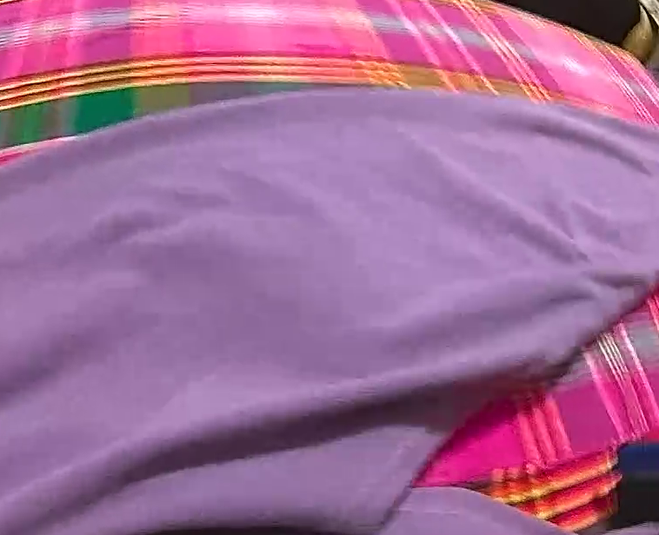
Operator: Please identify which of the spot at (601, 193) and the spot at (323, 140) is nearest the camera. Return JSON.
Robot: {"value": "spot at (323, 140)"}
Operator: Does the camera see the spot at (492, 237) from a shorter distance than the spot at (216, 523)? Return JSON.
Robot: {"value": false}
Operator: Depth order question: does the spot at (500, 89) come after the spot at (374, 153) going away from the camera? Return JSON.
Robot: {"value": true}
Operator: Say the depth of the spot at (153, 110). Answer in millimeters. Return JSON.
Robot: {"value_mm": 259}
